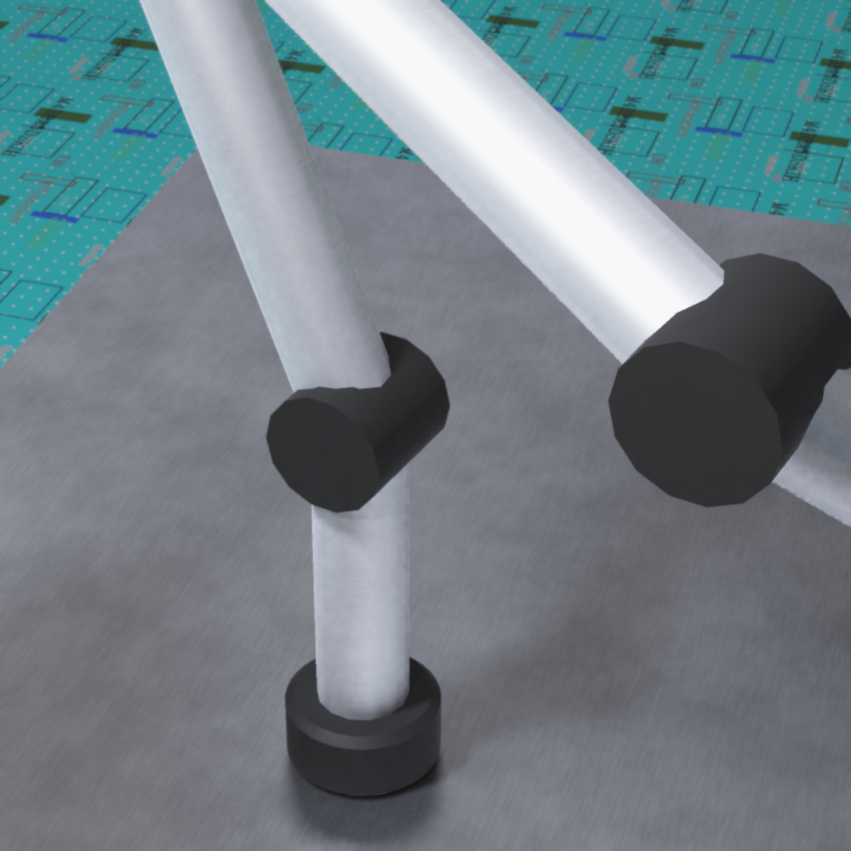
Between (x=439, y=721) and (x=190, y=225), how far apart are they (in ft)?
1.74

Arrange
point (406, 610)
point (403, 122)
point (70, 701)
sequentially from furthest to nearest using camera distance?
point (70, 701) > point (406, 610) > point (403, 122)

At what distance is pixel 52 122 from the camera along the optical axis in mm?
3304

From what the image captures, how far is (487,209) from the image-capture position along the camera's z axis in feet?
2.26

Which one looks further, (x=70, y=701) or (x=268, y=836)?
(x=70, y=701)

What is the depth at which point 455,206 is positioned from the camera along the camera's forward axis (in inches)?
57.38

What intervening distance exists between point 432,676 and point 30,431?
334 mm

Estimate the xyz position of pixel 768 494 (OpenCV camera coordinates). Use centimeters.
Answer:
(18.3, 3.7, 118.9)

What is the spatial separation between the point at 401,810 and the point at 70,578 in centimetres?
23.7

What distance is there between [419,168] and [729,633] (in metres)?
0.52

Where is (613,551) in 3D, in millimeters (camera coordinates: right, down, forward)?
(97, 65, 1146)

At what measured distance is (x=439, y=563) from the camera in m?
1.14

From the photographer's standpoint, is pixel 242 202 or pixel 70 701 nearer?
pixel 242 202

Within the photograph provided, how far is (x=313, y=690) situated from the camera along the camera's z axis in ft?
3.28

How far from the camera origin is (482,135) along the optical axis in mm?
687

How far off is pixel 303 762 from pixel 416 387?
0.628ft

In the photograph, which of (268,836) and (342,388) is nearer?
(342,388)

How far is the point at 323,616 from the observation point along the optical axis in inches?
37.86

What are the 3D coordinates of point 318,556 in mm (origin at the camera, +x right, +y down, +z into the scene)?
(-45, 55, 947)

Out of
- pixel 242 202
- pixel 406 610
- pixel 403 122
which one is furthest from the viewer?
pixel 406 610

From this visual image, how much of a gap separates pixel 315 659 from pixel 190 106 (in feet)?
0.93

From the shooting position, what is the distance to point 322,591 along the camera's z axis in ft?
3.13

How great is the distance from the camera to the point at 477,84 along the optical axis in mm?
695
